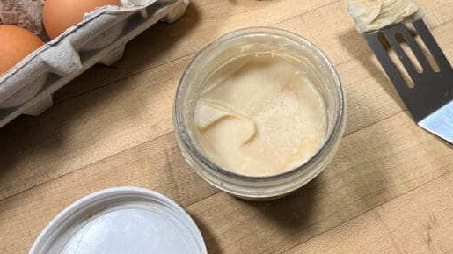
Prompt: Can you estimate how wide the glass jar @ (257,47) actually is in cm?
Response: 8.4

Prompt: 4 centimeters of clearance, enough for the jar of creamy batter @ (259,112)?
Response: Nope

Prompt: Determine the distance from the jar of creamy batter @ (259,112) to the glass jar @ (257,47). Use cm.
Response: 3.5

